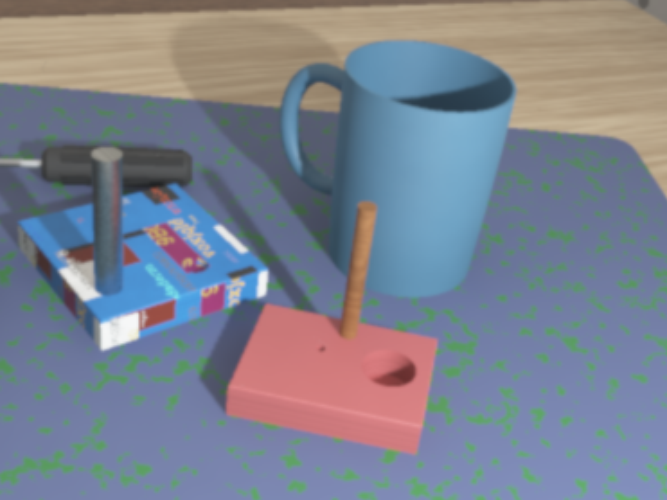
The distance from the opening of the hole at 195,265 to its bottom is 0.4 cm.
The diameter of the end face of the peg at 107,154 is 1.2 cm.
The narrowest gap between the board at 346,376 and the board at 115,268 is 2.2 cm.
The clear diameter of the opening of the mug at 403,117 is 7.8 cm.
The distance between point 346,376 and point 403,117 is 11.5 cm.
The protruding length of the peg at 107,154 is 6.6 cm.
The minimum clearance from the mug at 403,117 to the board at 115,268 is 4.3 cm.
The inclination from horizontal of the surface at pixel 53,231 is 0°.
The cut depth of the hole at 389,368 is 1.4 cm.
